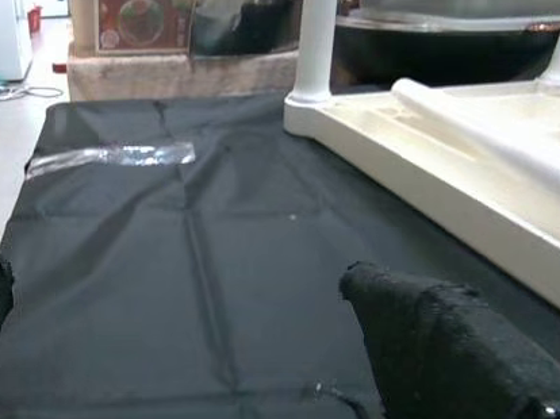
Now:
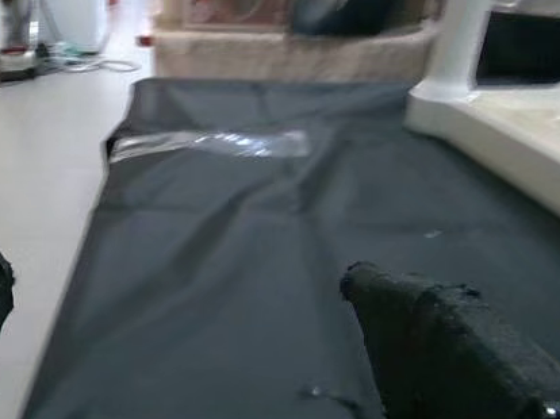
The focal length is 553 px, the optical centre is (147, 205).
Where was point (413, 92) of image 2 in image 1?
[287, 100]
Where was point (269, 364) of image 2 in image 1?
[151, 326]
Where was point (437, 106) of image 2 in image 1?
[306, 110]
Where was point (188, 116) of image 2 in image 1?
[95, 134]
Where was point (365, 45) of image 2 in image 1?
[260, 61]
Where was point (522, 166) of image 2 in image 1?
[367, 157]
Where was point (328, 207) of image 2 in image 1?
[209, 202]
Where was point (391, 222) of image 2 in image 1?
[260, 210]
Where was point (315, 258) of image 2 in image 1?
[195, 243]
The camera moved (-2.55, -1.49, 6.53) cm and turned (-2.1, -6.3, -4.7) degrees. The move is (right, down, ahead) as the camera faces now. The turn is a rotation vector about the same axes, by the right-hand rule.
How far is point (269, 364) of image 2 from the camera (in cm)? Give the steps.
In image 1: (151, 326)
Lens distortion: small
With the camera's turn undone = (151, 326) rotated by (2.1, 6.3, 4.7) degrees = (203, 308)
Parallax in x = 203 − 269 = -66 px
Pixels from centre = 203 − 147 = 56 px
Depth = (focal length × move right − pixels from centre × move ahead) / parallax = (553 × (-2.55) − 56 × 6.53) / (-66) = (-1410.15 − 365.68) / (-66) = -1775.83 / (-66) = 26.9 cm
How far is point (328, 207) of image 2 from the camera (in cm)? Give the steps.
In image 1: (209, 202)
Lens distortion: small
With the camera's turn undone = (209, 202) rotated by (2.1, 6.3, 4.7) degrees = (272, 189)
Parallax in x = 272 − 328 = -56 px
Pixels from centre = 272 − 147 = 125 px
Depth = (focal length × move right − pixels from centre × move ahead) / parallax = (553 × (-2.55) − 125 × 6.53) / (-56) = (-1410.15 − 816.25) / (-56) = -2226.4 / (-56) = 39.8 cm
